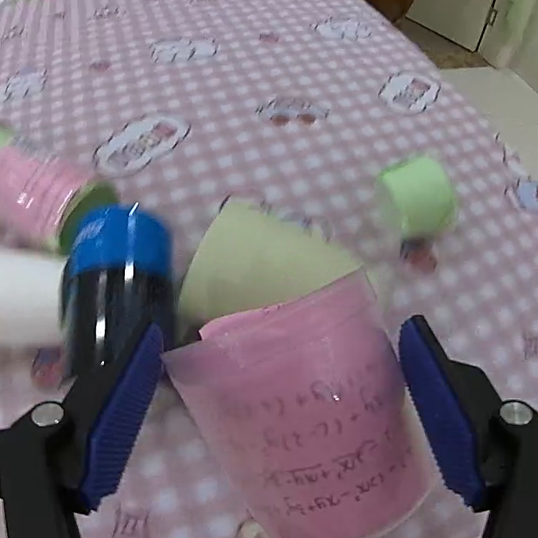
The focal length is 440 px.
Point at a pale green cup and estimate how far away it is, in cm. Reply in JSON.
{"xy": [260, 265], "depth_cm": 22.6}
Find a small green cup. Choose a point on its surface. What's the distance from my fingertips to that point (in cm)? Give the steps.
Where the fingertips would meet: at (276, 327), depth ≈ 13.1 cm
Small green cup: at (419, 194), depth ≈ 30.3 cm
Forward = object depth − fingertip depth = 30.3 − 13.1 = 17.2 cm
Right of the fingertips ≈ 10.1 cm
Down from the fingertips ≈ -4.7 cm
Distance = √(forward² + right² + down²) = √(17.2² + 10.1² + (-4.7)²) = 20.5 cm
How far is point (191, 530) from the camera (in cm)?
19.3
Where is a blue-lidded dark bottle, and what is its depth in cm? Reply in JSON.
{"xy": [116, 283], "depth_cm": 22.2}
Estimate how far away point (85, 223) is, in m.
0.251
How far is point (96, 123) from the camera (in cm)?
39.9
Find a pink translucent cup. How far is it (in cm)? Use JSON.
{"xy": [311, 414], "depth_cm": 9.6}
